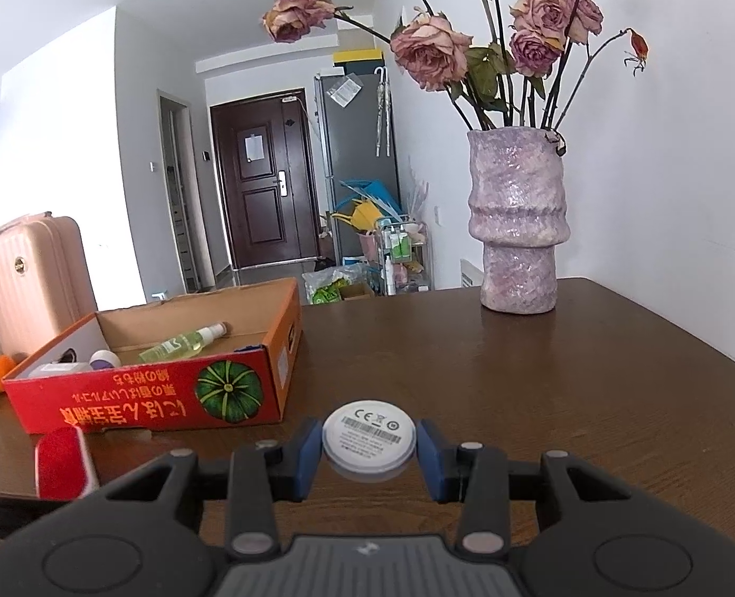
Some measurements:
1. I need to know which of point (302, 95) and point (87, 210) is farther from the camera.
Point (302, 95).
2. depth of point (232, 159)
(in m)
4.38 meters.
3. What is the distance between the camera and point (200, 265), in m?
3.90 meters.
4. how far behind point (85, 139), depth-wise, is point (221, 91), in m?
1.90 meters.
5. Camera-to-point (261, 34) range, in m?
3.38 meters.
